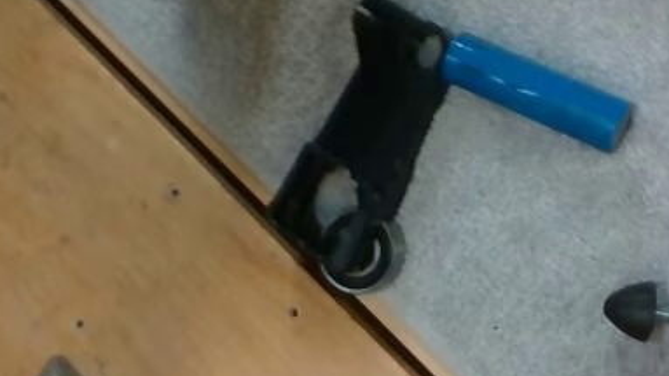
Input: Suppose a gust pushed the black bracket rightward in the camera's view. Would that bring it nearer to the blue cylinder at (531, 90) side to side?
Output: yes
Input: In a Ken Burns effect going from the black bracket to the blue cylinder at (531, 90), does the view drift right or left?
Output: right
